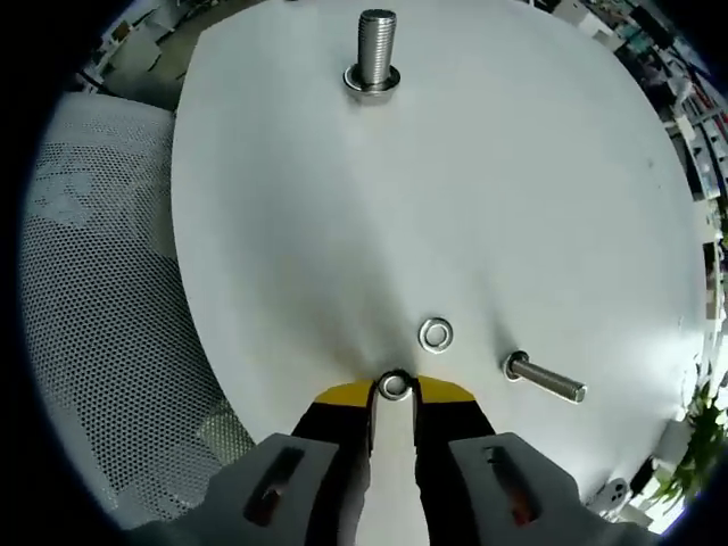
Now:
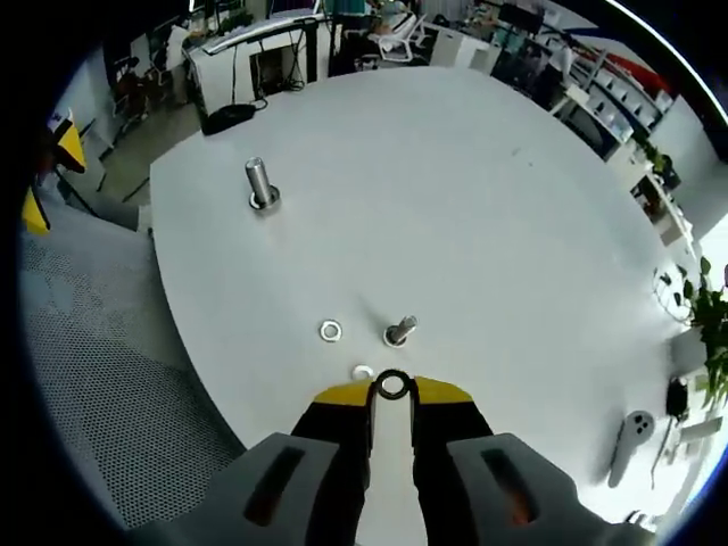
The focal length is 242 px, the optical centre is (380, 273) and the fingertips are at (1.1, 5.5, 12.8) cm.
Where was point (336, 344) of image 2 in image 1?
[437, 355]
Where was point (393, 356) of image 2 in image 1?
[499, 389]
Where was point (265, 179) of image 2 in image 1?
[388, 47]
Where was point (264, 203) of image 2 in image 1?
[370, 84]
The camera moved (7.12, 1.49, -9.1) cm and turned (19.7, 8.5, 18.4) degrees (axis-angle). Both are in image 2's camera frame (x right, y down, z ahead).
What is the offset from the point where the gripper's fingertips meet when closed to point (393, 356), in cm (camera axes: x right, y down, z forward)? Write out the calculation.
Same point in image 1: (499, 389)
Lens distortion: too large to triangulate
Estimated depth ≈ 19.9 cm
Right of the camera ≈ 1.1 cm
Down from the camera ≈ 7.2 cm
From the fingertips = (right, down, depth) − fingertips = (1.1, 7.2, 19.9) − (1.1, 5.5, 12.8) = (0.0, 1.7, 7.1) cm
Between the fingers? no
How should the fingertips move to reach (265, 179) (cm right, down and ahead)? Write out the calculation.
Same point in image 1: (388, 47)
Lens distortion: too large to triangulate
Estimated depth ≈ 21.0 cm
Right of the camera ≈ -11.6 cm
Down from the camera ≈ -9.5 cm
From the fingertips = (right, down, depth) − fingertips = (-11.6, -9.5, 21.0) − (1.1, 5.5, 12.8) = (-12.7, -15.0, 8.2) cm
Between the fingers? no
